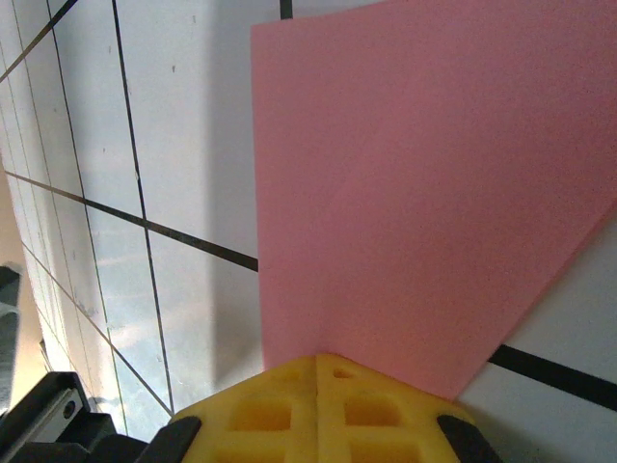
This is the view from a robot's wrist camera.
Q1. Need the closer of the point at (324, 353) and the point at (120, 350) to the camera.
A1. the point at (324, 353)

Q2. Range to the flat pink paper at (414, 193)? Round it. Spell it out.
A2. seven centimetres

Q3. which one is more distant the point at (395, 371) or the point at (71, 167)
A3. the point at (71, 167)

